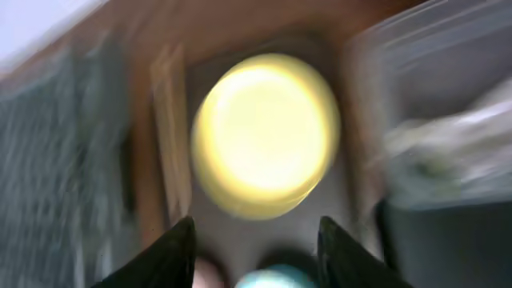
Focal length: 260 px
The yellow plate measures 18.3 cm across.
